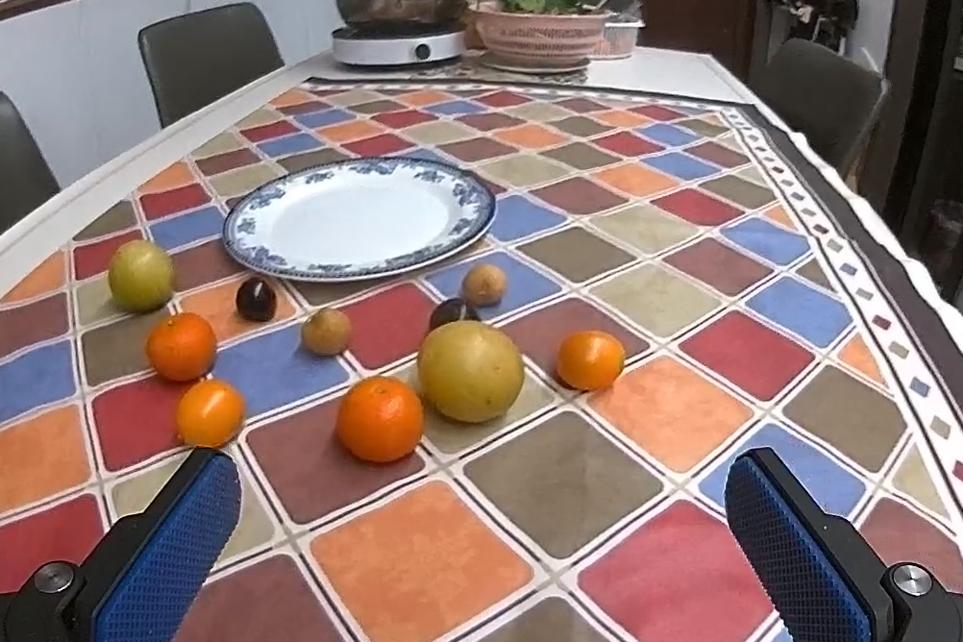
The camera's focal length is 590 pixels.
The direct distance between the small orange at (380, 418) and the big yellow-green fruit at (471, 366) works out to 4.7 cm.
The breadth of the small orange at (380, 418) is about 3.9 cm.
Edge to edge, the big yellow-green fruit at (471, 366) spans 4.9 cm.
The z-distance from the camera to the big yellow-green fruit at (471, 366) is 26.2 cm.
The camera sees the tangerine at (183, 344) at a depth of 29.1 cm.
